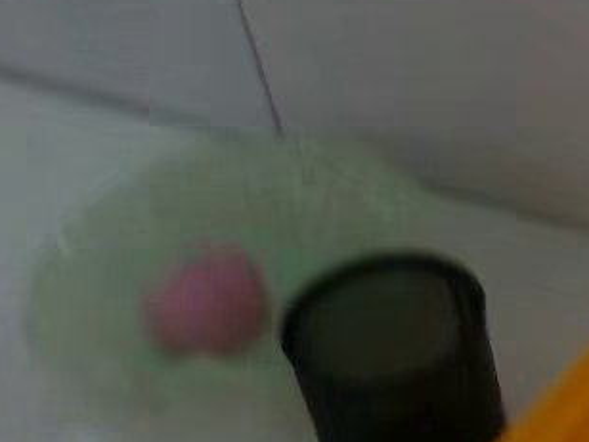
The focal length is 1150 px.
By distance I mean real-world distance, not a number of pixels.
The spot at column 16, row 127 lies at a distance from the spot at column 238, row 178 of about 12.7 inches.
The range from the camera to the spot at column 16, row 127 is 37.5 inches.
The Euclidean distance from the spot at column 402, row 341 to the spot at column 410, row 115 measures 9.3 inches.
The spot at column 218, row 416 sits 23.4 inches from the camera.
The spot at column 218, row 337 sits 24.1 inches from the camera.
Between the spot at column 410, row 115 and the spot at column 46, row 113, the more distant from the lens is the spot at column 46, row 113.
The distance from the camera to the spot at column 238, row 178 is 27.5 inches.
